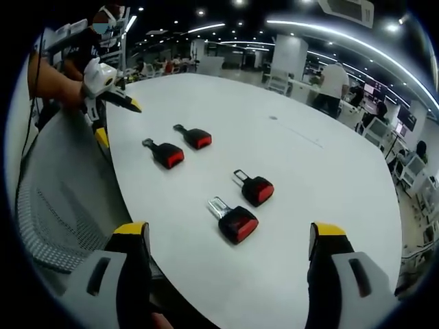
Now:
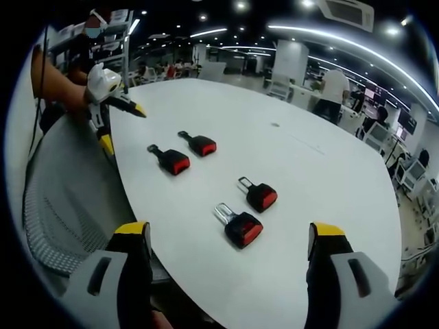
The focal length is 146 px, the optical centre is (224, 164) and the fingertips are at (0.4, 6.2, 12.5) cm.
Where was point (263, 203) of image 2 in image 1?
[259, 196]
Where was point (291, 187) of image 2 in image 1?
[288, 179]
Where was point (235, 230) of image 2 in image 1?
[229, 225]
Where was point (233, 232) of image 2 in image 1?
[227, 227]
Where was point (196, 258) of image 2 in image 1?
[189, 255]
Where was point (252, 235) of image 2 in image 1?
[247, 230]
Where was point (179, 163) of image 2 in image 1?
[173, 156]
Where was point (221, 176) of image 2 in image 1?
[216, 169]
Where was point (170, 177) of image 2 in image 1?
[164, 170]
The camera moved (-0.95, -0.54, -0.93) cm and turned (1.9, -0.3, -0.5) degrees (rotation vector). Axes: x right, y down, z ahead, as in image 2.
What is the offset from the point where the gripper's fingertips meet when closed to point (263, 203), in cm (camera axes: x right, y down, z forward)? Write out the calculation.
Same point in image 1: (259, 196)
Lens distortion: small
With the camera's turn undone = (259, 196) rotated by (-1.9, 0.3, 0.5) degrees = (260, 201)
Parallax in x = 260 - 263 = -3 px, too small to triangulate
Depth: about 26.0 cm
Right of the camera: about 7.4 cm
Down from the camera: about 7.4 cm
From the fingertips = (right, down, depth) - fingertips = (7.4, 7.4, 26.0) - (0.4, 6.2, 12.5) = (7.0, 1.2, 13.5) cm
Between the fingers? no
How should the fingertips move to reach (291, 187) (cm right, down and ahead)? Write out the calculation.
Same point in image 1: (288, 179)
Lens distortion: small
With the camera's turn undone = (288, 179) rotated by (-1.9, 0.3, 0.5) degrees = (289, 185)
Parallax in x = 289 - 291 = -2 px, too small to triangulate
Depth: about 33.4 cm
Right of the camera: about 16.9 cm
Down from the camera: about 5.9 cm
From the fingertips = (right, down, depth) - fingertips = (16.9, 5.9, 33.4) - (0.4, 6.2, 12.5) = (16.5, -0.3, 20.9) cm
Between the fingers? no
